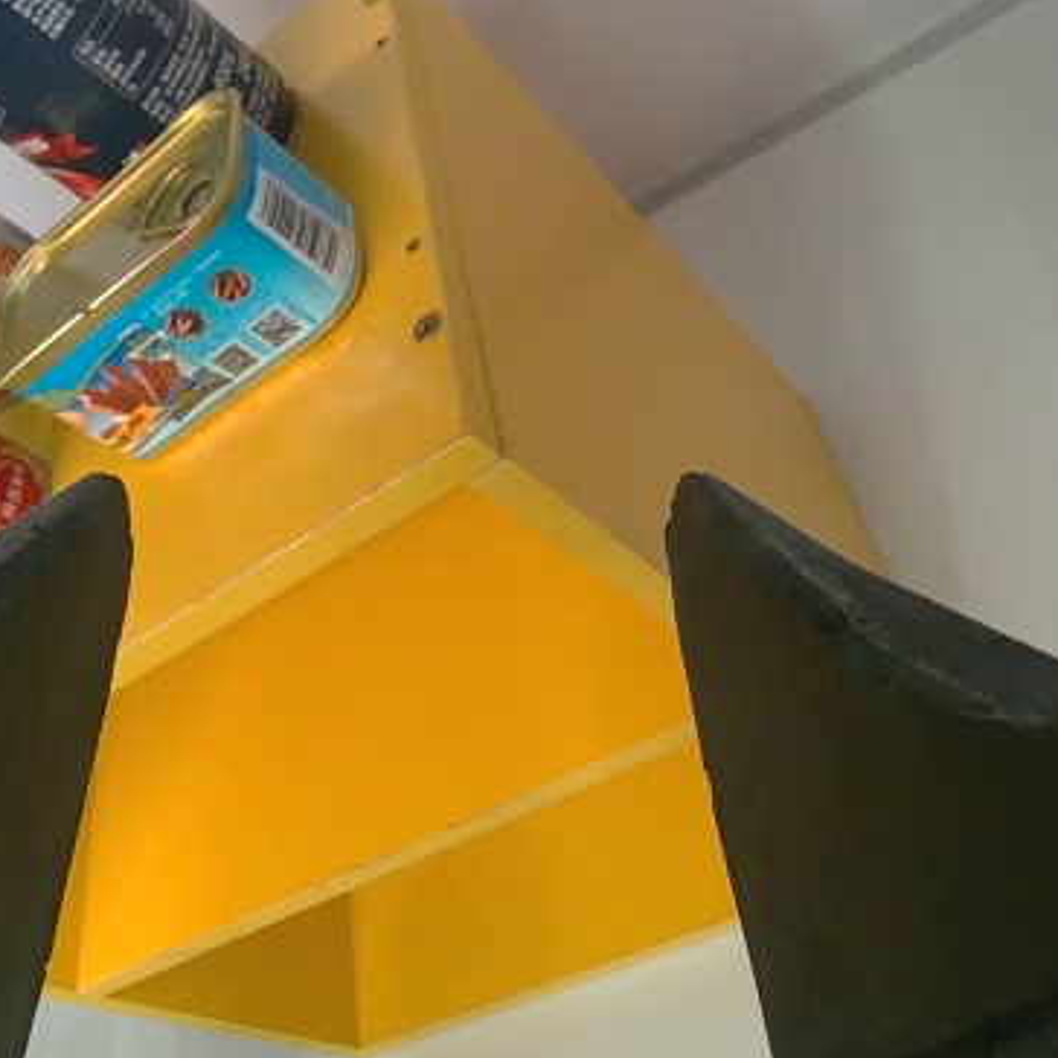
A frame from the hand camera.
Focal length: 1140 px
Viewed from the camera, which direction does the dark can located at (42,24) move if it trades places with the steel can located at (216,257): left or right?
right
Going sideways from the left border of the picture to the steel can located at (216,257), would the path cross the dark can located at (42,24)'s horizontal position?
yes
If y grows downward from the top of the photo, does the steel can located at (216,257) have a bigger y than the dark can located at (42,24)?
yes
